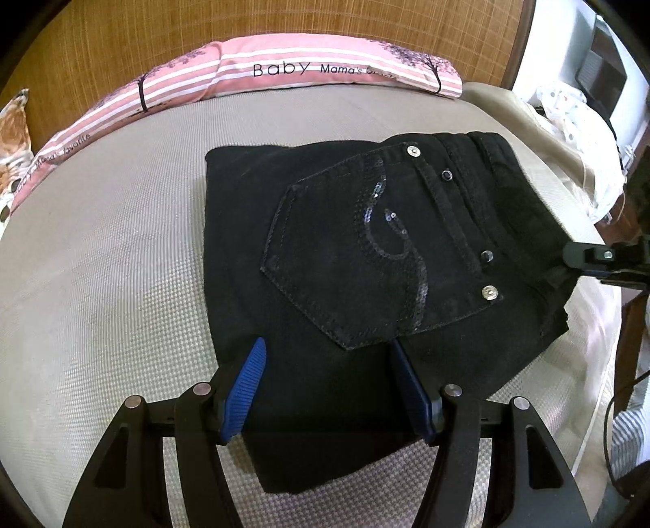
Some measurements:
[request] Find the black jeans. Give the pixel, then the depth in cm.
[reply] x=345, y=260, 12.9 centimetres
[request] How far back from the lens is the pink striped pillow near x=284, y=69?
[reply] 29.8 centimetres
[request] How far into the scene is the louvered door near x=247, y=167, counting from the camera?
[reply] I don't see the louvered door anywhere in the frame.
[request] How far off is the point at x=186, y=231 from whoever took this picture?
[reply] 17.3 centimetres
